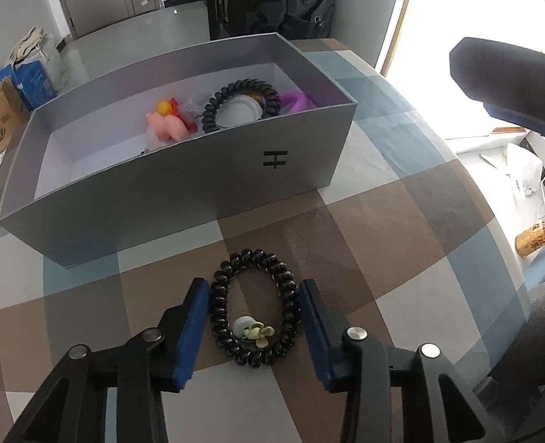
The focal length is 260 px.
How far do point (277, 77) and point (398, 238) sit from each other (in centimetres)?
13.9

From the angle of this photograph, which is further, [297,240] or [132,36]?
[132,36]

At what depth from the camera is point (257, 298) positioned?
0.406 ft

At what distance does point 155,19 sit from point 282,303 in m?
2.20

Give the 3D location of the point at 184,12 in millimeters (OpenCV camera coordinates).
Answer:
(-641, -1643, 1404)

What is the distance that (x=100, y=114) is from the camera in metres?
0.14

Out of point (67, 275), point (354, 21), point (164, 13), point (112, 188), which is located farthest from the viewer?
point (164, 13)

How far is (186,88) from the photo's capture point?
0.16 meters

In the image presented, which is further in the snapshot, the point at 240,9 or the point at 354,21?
the point at 240,9

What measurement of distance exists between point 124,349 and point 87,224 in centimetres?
6.8

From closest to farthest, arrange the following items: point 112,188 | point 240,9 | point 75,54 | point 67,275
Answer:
point 112,188 < point 67,275 < point 240,9 < point 75,54

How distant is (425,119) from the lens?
20.5cm

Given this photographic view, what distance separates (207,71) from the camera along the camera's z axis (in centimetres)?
15.3

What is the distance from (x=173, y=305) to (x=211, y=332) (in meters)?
0.02

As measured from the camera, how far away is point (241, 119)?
0.517 feet

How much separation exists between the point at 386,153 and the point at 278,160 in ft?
0.34

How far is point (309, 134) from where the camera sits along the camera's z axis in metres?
0.11

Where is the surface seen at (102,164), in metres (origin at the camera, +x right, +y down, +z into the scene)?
(-0.126, -0.044, 0.157)

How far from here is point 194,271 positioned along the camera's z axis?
128 millimetres

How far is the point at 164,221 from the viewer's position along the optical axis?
124 millimetres

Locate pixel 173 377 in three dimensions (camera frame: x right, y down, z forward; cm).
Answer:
(-2.8, 4.5, 5.9)

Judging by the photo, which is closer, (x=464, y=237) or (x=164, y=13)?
(x=464, y=237)
